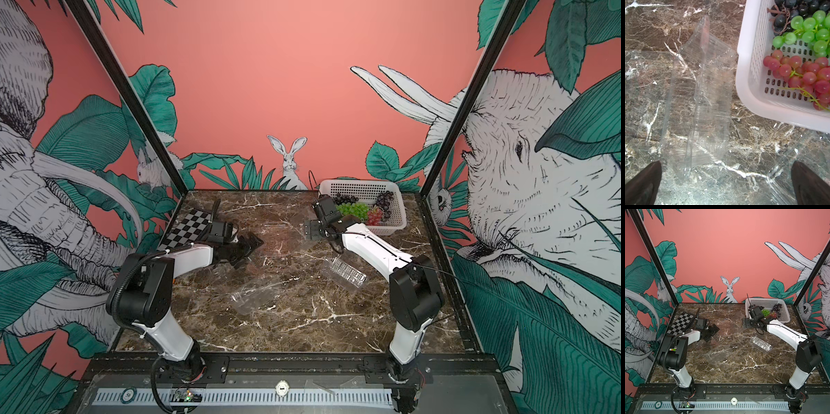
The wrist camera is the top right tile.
How much further along its pointing direction must the tool tip go to reach the level of the white basket located at (746, 73)? Answer: 8.1 centimeters
Can you confirm the jaws are lined up with the white basket located at (746, 73) to within 2 centimeters? Answer: Nope
